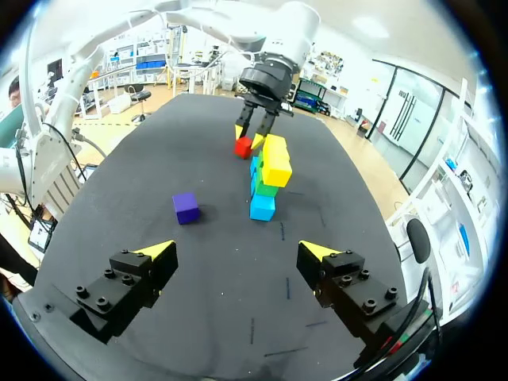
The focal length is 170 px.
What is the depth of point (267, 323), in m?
0.144
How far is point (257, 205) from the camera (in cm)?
23.4
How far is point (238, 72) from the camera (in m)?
3.375
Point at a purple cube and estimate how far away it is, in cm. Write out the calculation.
Location: (186, 206)
Opposite edges: (175, 211), (197, 205)
Apparent span = sqrt((197 - 175)^2 + (211 - 205)^2) = 23 px
Physical span: about 3.0 cm
Depth = focal length * physical span / apparent span = 170 * 3.0 / 23 = 22.2 cm
